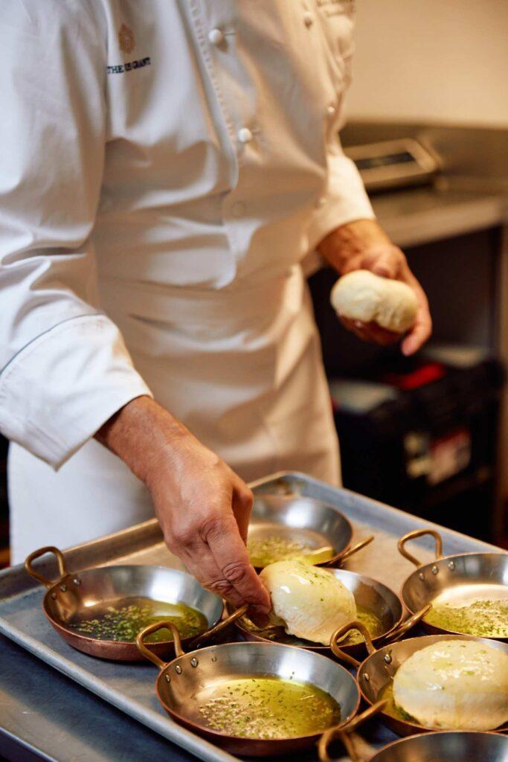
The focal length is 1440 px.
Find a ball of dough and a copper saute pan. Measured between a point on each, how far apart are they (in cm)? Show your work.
Ball of dough: at (308, 600), depth ≈ 110.5 cm
Copper saute pan: at (239, 664), depth ≈ 105.7 cm
Difference across the image ≈ 6.6 cm
Depth difference = 110.5 − 105.7 = 4.8 cm
Straight-line distance = √(difference across the image² + depth difference²) = √(6.6² + 4.8²) = 8.2 cm
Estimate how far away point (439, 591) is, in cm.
117.6
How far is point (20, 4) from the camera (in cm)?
114.6
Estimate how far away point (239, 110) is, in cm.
129.5
